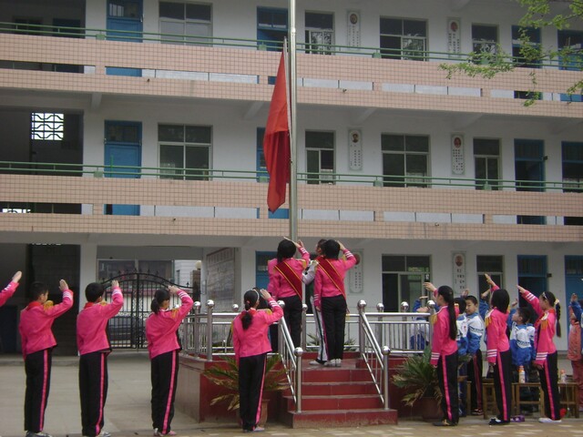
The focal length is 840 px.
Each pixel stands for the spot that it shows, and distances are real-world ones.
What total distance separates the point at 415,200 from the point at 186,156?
6636mm

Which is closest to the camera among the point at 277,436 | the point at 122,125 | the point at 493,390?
the point at 277,436

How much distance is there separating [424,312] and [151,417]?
4.42m

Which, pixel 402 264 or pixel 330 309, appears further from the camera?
pixel 402 264

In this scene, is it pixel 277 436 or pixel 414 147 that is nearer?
pixel 277 436

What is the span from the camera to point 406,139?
2552 centimetres

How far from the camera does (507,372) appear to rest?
36.2ft

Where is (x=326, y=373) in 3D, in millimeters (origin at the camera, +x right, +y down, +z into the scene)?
(473, 2093, 11305)

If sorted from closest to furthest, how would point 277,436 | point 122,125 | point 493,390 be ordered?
point 277,436 < point 493,390 < point 122,125

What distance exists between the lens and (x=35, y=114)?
28078mm

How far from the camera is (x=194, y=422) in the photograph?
11.1m

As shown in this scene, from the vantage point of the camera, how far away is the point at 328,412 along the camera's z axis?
10.6 m

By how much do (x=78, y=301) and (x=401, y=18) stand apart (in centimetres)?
1281

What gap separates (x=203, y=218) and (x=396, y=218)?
18.6 feet

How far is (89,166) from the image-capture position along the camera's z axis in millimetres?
21797

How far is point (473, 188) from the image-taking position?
25.4 m

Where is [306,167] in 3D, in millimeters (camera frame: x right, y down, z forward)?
(439, -1478, 24531)

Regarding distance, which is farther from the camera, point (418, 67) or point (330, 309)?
point (418, 67)

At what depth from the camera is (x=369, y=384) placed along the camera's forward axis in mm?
11305

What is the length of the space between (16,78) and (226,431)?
14564mm

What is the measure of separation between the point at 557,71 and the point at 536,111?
1486 millimetres

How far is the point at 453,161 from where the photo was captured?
25547 mm

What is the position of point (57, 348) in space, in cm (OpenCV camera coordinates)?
(-680, 378, 2441)
